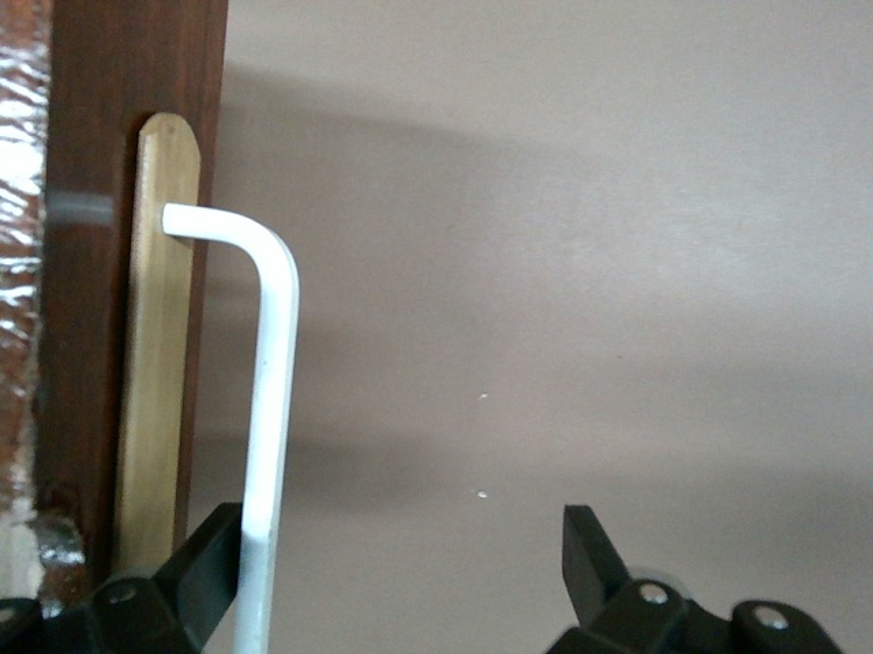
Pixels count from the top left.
<question>Horizontally speaking, is the smooth white U-shaped bar handle right of the tool tip?
A. No
B. Yes</question>
<answer>A</answer>
<question>From this vantage point, how far off is the smooth white U-shaped bar handle?
A. 13.0 cm
B. 42.8 cm
C. 23.6 cm</question>
<answer>A</answer>
<question>Please tell me how far I should go up or down in the tool frame to center on the smooth white U-shaped bar handle.
A. 9.3 cm up
B. 9.3 cm down</question>
<answer>A</answer>
